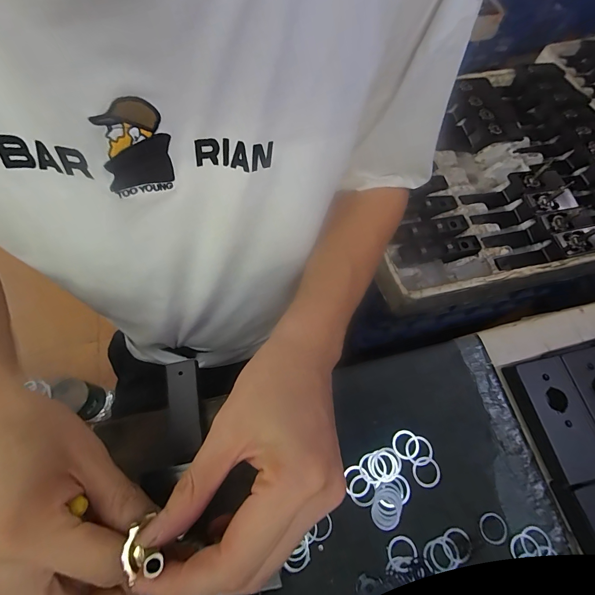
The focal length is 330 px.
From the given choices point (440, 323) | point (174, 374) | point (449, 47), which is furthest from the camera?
point (440, 323)

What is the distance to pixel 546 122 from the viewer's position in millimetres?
721

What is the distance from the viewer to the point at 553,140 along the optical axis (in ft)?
2.315

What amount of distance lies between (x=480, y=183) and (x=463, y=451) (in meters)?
0.594

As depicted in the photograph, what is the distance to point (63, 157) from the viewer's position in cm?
18.6

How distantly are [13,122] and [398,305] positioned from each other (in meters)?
0.498

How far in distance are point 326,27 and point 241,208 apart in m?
0.122

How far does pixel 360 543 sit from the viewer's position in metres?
0.287

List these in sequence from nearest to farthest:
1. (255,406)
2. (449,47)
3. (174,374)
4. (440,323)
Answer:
(255,406), (449,47), (174,374), (440,323)

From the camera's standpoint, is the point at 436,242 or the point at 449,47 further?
the point at 436,242

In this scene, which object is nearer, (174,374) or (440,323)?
(174,374)

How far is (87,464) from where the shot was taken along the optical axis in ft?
0.633

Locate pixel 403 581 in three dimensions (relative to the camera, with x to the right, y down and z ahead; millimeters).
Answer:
(89, 238, 276)

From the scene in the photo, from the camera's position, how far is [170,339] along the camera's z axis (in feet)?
1.296

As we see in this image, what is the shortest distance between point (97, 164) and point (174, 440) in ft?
0.718

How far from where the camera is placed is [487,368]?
1.138 ft

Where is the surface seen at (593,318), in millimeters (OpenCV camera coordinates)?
(333, 23, 371)

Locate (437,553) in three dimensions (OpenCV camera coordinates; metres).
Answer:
(0.121, 0.222, 0.287)

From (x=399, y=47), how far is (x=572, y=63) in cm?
129.0

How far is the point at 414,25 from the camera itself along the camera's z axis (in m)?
0.197

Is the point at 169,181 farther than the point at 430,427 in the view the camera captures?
No

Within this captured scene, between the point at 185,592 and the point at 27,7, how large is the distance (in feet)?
0.829

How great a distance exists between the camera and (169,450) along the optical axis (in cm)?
27.6
